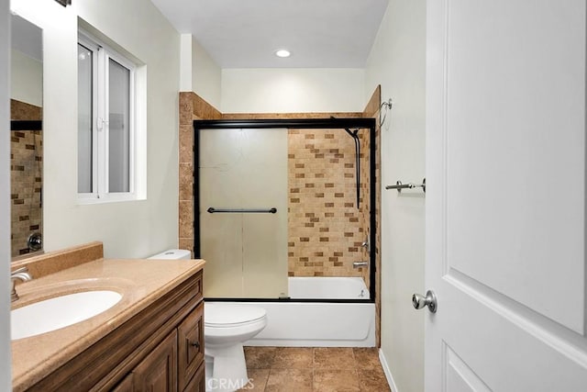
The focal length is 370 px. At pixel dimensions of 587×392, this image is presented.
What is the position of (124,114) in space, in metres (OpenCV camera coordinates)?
(-1.04, -0.50, 2.28)

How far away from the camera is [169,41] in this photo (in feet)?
9.00

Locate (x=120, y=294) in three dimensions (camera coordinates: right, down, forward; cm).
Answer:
(-58, 33, 125)

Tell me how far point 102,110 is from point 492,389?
211 centimetres

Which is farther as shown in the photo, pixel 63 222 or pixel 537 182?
pixel 63 222

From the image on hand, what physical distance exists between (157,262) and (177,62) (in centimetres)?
183

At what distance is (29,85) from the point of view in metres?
1.44

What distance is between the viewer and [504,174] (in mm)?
669

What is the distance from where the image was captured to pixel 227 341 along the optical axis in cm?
228

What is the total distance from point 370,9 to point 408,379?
92.0 inches

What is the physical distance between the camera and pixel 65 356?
77 centimetres

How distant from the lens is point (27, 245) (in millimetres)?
1422

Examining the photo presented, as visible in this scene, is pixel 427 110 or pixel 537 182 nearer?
pixel 537 182

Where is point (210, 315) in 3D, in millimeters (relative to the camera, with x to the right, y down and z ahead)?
(-543, 780, 2416)

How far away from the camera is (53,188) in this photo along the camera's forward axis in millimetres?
1549

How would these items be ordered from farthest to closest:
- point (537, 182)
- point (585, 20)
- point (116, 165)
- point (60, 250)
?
point (116, 165) → point (60, 250) → point (537, 182) → point (585, 20)

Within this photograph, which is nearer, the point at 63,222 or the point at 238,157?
the point at 63,222

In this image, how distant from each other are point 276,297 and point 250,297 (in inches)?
8.4

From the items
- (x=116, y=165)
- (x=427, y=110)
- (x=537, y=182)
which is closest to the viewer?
(x=537, y=182)

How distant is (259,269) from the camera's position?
3084 mm

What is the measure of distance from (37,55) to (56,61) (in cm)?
10

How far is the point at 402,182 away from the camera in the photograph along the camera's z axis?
7.09ft

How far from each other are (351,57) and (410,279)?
7.63ft
